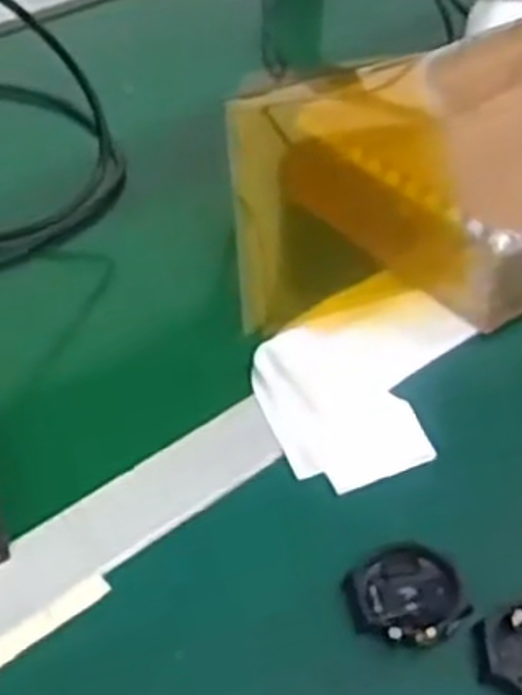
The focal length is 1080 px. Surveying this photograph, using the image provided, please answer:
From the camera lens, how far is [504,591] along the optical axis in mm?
493

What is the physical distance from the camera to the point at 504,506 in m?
0.54

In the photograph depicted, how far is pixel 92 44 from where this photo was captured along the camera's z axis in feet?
2.62

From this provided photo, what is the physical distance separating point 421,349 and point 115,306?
0.940 feet

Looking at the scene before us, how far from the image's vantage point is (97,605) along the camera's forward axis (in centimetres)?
49.0

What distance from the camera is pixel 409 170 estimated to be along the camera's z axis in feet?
2.07

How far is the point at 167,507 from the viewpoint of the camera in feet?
1.72

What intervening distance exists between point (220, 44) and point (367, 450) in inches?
16.21

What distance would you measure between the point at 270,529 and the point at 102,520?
8.1cm

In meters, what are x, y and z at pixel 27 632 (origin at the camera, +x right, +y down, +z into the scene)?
(-0.103, 0.126, 0.476)

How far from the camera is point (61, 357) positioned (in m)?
0.79

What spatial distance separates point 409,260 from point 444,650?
9.58 inches

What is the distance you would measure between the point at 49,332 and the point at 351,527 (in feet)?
1.08

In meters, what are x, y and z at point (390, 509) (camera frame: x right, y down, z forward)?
(0.064, 0.080, 0.530)

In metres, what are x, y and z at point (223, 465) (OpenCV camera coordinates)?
(-0.019, 0.060, 0.546)

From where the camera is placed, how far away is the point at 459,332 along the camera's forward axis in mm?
615

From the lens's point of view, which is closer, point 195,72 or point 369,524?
point 369,524

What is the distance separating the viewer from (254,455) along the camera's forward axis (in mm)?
550

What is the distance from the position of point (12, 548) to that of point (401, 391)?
22.1cm

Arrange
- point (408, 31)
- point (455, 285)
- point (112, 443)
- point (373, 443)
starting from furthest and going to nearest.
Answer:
point (408, 31), point (112, 443), point (455, 285), point (373, 443)

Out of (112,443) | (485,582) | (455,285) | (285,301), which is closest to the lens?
(485,582)

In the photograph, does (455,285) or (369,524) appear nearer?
(369,524)

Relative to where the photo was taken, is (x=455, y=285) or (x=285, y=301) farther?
(x=285, y=301)
